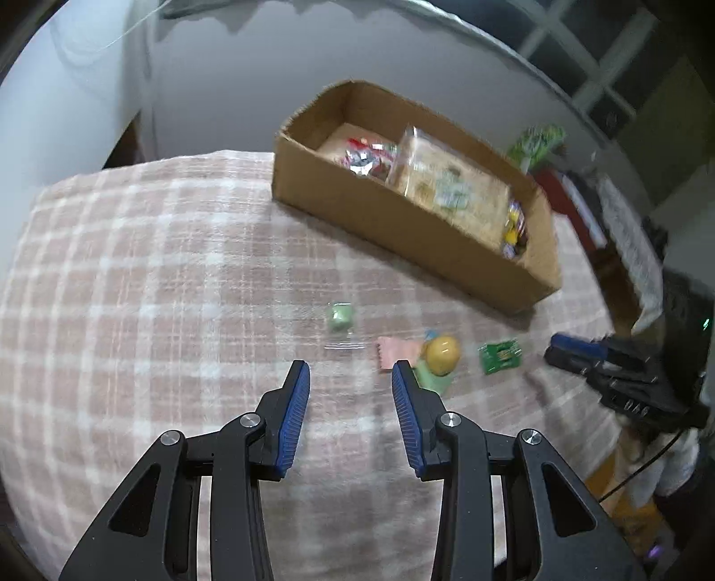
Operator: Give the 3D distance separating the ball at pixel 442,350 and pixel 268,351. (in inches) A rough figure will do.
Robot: 5 in
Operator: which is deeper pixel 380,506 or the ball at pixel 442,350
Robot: The ball at pixel 442,350
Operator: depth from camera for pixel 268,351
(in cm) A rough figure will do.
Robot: 16 cm
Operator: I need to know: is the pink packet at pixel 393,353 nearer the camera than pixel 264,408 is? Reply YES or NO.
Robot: NO
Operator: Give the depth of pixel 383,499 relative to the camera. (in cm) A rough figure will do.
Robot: 14 cm
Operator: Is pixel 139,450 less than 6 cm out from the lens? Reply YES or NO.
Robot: NO
